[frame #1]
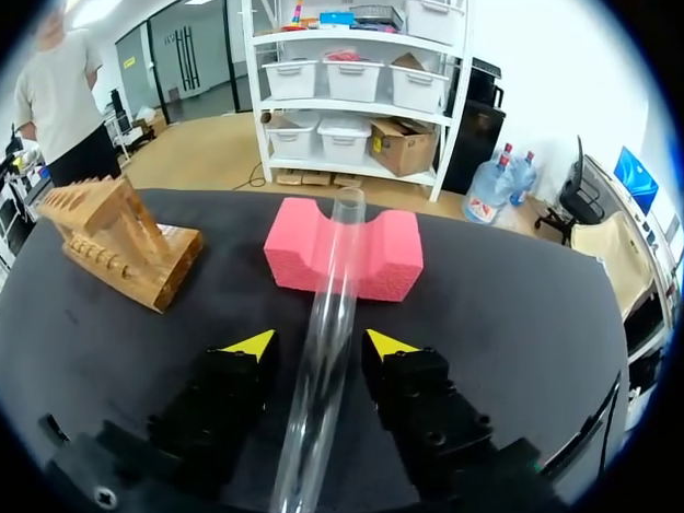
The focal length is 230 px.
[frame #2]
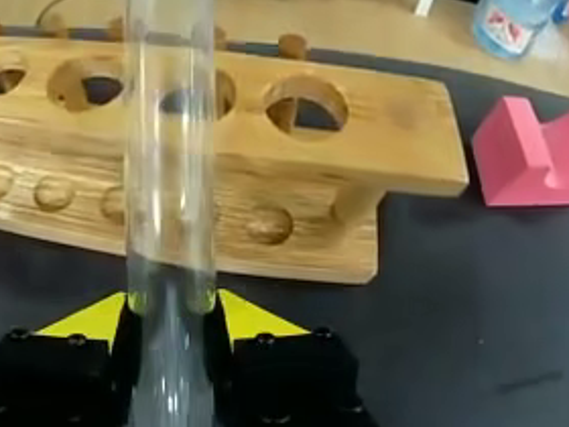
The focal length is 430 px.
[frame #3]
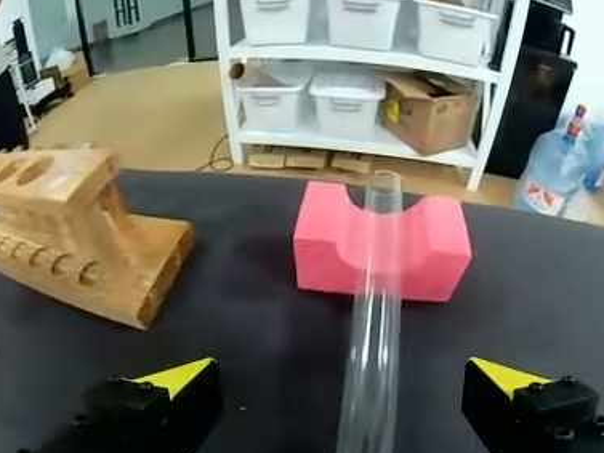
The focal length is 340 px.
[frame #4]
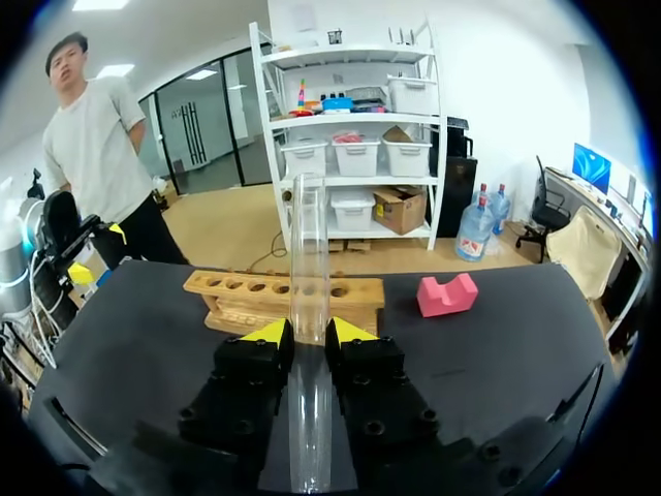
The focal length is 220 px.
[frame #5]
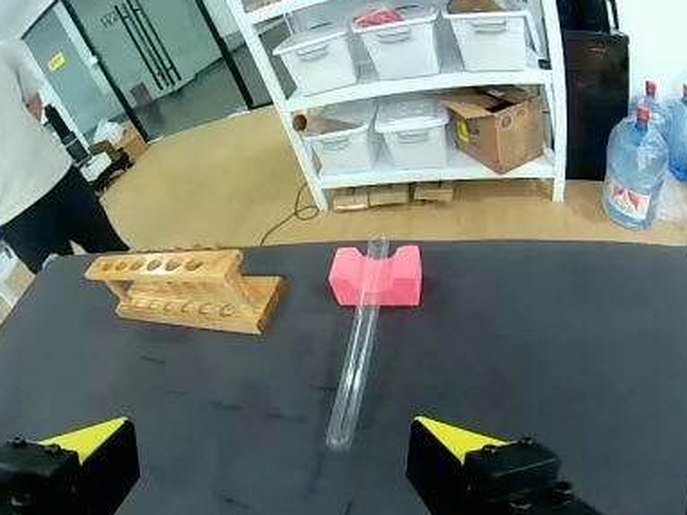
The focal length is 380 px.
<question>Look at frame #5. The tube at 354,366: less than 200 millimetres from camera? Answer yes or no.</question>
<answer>no</answer>
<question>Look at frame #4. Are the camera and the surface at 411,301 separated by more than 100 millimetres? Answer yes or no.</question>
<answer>yes</answer>
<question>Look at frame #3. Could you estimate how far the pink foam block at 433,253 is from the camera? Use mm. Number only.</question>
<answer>143</answer>
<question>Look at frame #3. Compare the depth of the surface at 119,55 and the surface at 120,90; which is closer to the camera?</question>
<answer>surface at 120,90</answer>
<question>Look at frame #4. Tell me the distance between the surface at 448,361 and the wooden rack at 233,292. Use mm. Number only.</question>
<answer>268</answer>
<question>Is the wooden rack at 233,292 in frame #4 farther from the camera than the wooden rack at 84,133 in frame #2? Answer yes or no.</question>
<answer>yes</answer>
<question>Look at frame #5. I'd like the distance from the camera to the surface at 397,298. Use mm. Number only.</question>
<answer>347</answer>
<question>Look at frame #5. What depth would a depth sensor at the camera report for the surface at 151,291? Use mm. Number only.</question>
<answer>446</answer>
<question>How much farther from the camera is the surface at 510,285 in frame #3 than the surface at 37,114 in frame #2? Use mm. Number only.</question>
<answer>73</answer>
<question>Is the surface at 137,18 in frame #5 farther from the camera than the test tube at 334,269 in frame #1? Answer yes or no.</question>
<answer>yes</answer>
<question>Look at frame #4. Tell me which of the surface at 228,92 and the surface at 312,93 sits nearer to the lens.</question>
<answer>surface at 312,93</answer>
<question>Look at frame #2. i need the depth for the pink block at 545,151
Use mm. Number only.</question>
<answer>183</answer>
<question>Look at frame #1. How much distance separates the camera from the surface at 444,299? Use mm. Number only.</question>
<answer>142</answer>
